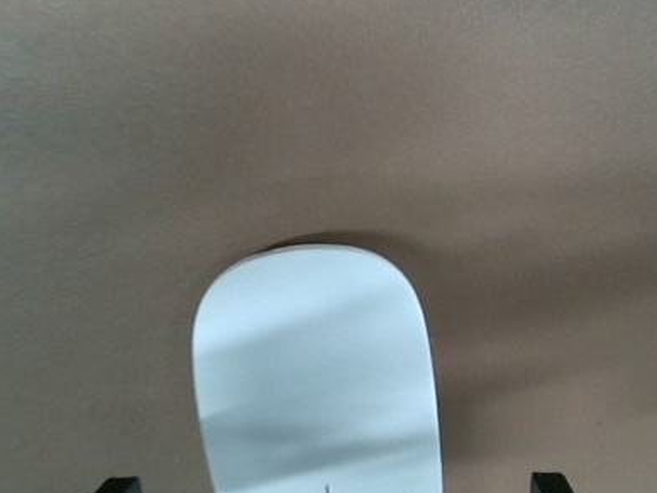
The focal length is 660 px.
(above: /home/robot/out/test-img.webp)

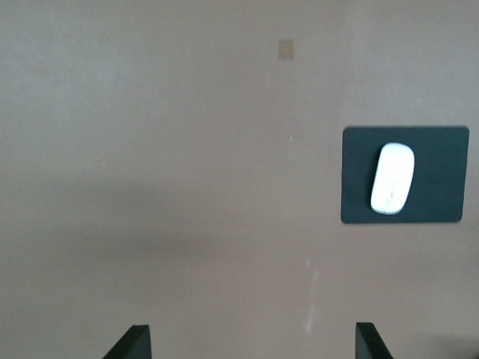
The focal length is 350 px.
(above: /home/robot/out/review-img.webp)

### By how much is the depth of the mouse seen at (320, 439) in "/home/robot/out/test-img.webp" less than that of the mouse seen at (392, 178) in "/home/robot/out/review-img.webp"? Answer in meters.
0.38

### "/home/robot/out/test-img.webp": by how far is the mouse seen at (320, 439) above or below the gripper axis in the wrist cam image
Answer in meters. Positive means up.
0.01

